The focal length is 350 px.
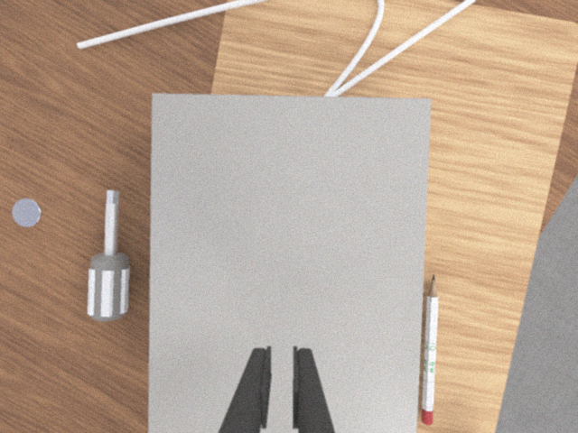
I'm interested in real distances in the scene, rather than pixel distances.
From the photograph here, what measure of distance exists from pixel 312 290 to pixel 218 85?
174mm

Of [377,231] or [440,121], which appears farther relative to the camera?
[440,121]

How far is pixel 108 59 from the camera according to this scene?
27.6 centimetres

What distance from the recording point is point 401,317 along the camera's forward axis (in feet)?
0.677

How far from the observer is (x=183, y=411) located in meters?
0.213

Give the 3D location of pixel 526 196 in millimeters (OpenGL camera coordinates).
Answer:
(181, 15, -270)

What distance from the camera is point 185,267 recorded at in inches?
8.23

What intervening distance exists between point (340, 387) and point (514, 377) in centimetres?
132.0

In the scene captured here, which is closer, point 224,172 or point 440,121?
point 224,172

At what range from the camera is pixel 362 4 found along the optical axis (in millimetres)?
268

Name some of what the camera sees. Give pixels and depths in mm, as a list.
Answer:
- box (286,254): 207 mm
- screwdriver (109,271): 256 mm
- coin (26,212): 281 mm
- pencil (430,354): 269 mm

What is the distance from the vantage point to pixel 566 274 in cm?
118.7

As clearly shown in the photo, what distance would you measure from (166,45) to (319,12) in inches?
4.73

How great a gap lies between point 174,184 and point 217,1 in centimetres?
16.0

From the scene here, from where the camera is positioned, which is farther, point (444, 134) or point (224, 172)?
point (444, 134)

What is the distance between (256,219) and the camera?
20.7 cm

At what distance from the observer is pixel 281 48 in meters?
0.271

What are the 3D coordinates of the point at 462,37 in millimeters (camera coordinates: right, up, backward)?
(131, 135, -266)
